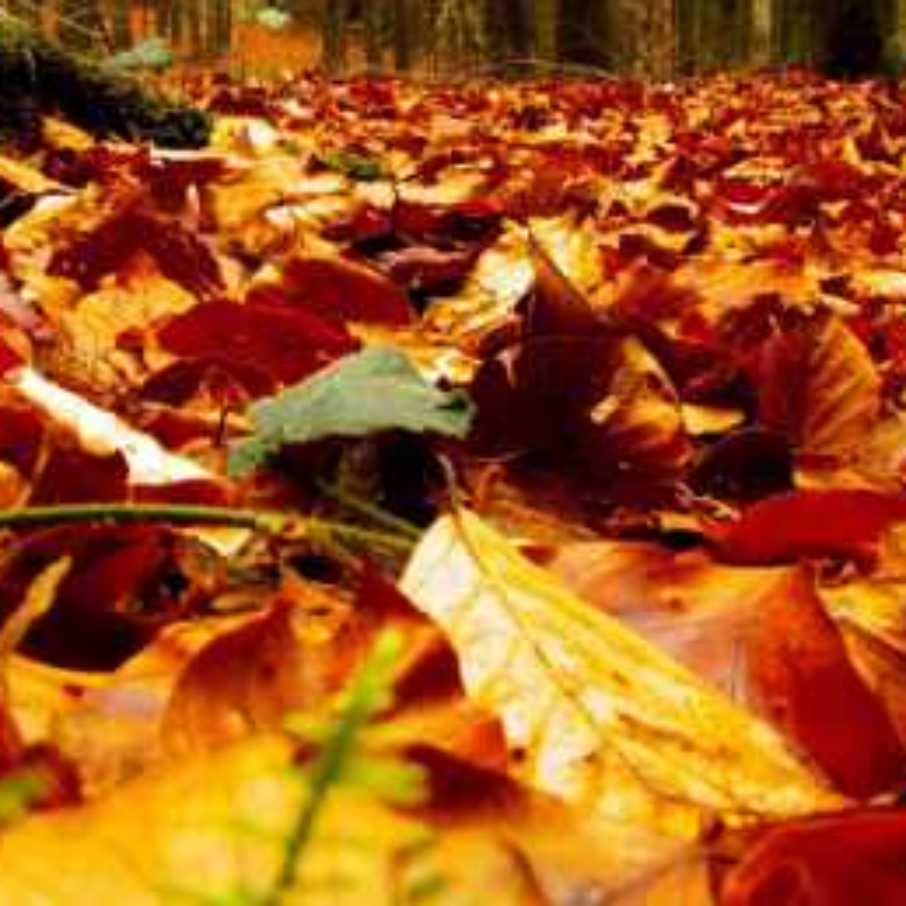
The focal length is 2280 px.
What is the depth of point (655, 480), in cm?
58.9
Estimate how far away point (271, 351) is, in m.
0.679
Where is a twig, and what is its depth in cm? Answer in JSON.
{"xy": [89, 519], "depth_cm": 47.2}
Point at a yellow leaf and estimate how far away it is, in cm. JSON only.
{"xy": [599, 697], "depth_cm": 42.4}
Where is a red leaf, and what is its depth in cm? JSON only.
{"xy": [820, 526], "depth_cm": 52.5}
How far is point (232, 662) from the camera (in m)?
0.410
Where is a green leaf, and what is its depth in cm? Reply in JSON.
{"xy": [351, 407], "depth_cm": 52.6}
